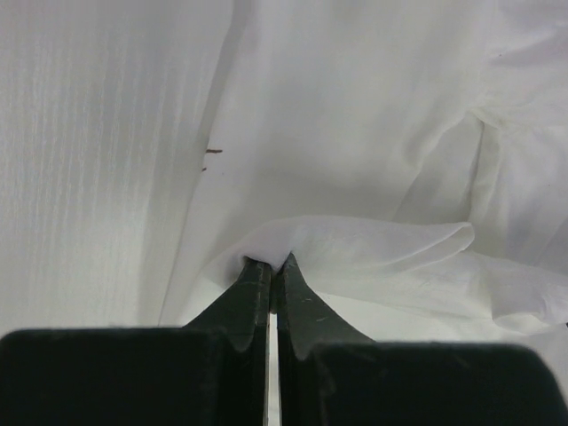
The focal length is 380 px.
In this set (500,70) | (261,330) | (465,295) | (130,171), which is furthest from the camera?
(465,295)

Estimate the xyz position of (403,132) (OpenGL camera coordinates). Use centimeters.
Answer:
(6.3, 4.2, -20.3)

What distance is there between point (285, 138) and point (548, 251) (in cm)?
22.4

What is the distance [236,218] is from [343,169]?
0.201ft

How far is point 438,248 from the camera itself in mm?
180

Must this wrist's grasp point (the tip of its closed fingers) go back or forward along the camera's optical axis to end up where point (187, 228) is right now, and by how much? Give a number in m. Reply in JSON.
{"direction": "forward", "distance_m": 0.039}

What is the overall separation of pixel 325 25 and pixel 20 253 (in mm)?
170

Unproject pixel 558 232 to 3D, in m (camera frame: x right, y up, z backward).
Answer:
(0.196, -0.014, -0.277)

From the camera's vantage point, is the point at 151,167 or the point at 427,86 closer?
the point at 151,167

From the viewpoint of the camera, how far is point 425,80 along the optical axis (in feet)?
0.631

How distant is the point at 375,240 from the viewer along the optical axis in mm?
159

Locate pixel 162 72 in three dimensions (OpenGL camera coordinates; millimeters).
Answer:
(-50, 58, -156)

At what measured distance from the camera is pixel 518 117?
208mm

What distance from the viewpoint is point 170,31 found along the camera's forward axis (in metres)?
0.151

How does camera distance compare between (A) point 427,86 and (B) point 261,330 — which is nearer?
(B) point 261,330

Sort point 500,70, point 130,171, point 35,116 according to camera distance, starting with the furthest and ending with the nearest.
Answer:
point 500,70, point 130,171, point 35,116

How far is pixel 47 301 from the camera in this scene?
0.181 meters

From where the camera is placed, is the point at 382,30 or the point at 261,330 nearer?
the point at 261,330

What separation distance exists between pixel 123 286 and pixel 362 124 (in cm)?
14.5

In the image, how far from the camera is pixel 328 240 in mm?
151

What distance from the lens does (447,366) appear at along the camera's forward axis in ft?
0.106

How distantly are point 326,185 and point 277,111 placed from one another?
0.047 meters

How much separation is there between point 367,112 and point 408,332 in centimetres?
14.3

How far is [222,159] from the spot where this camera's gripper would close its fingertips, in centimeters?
5.9

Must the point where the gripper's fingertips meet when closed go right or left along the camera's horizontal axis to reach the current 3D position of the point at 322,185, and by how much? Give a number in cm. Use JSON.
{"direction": "right", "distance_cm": 2.4}

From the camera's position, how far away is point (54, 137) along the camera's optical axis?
0.153m

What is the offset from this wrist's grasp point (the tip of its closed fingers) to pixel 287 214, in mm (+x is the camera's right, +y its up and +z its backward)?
(6, 19, -53)
